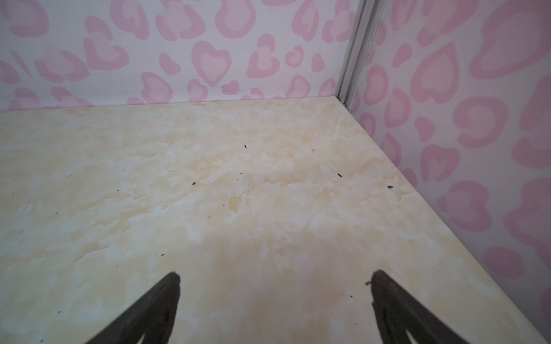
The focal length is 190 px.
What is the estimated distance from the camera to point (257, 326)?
6.01 inches

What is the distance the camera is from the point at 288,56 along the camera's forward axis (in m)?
0.398

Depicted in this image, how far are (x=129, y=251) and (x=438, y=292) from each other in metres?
0.292

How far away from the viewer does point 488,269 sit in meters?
0.243

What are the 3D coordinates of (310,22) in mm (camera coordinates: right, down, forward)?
(71, -267, 368)

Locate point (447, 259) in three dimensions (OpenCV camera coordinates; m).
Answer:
(0.179, 0.084, 0.199)

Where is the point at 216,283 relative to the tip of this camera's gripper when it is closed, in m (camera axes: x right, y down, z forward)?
(-0.050, 0.042, 0.077)

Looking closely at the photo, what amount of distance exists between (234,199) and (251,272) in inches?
3.22

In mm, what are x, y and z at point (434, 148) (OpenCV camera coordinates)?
(244, -34, 295)

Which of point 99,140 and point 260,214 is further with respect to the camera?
point 99,140

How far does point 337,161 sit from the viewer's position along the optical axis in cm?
29.0

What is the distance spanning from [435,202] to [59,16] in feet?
2.091

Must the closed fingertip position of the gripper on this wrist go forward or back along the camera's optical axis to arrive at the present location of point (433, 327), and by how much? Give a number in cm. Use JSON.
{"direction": "back", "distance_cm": 3.6}

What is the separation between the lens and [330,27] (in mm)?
380

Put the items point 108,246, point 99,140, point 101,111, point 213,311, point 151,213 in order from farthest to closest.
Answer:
point 101,111 > point 99,140 > point 151,213 > point 108,246 > point 213,311

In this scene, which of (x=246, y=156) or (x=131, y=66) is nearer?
(x=246, y=156)

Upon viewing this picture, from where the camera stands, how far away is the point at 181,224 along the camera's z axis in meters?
0.207

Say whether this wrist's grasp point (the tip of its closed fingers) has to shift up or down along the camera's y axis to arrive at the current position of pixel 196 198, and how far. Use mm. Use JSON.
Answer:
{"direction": "up", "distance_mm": 21}

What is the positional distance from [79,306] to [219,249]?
0.112 metres

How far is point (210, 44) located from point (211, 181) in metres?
0.259

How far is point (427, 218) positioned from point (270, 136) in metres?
0.236

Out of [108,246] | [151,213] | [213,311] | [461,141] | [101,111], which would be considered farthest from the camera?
[101,111]

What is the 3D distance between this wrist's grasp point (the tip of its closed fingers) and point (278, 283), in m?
0.091

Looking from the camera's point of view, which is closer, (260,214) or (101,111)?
(260,214)

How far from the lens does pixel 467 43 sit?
24.3cm

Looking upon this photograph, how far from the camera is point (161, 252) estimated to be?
0.612ft

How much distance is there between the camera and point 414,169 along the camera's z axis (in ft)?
1.074
